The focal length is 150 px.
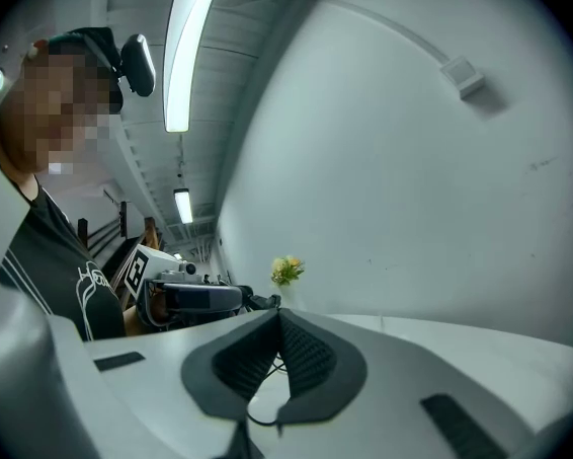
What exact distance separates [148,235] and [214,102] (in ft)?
7.525

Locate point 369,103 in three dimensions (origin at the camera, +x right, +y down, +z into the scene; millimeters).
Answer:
(286, -429, 406)

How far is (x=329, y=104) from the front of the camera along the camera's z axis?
531mm

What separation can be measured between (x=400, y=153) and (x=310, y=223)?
49.9cm

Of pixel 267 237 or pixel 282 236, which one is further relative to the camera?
pixel 267 237

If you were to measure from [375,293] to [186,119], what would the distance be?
63.05 inches

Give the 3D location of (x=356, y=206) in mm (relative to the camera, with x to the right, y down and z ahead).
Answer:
(265, -88, 548)

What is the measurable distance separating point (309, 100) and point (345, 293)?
92.1 cm

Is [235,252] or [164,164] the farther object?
[235,252]

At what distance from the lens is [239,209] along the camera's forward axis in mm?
1734

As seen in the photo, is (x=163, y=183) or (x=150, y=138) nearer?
(x=150, y=138)

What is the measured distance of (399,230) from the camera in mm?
431

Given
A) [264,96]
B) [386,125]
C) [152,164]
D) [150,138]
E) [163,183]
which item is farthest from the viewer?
[163,183]

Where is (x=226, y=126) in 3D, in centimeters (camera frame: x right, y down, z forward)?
(-67.5, -119.3, 148.8)

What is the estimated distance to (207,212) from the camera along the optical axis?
3352 mm

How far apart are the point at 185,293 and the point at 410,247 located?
0.565 metres

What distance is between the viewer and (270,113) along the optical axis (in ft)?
2.884

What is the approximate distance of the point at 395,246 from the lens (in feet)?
1.467

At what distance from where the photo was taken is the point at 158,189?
1974 mm

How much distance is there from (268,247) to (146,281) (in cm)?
110.1

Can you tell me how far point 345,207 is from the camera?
0.589m

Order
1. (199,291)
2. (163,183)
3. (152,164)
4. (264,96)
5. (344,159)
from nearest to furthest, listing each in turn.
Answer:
(199,291)
(344,159)
(264,96)
(152,164)
(163,183)

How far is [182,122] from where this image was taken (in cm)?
89.7
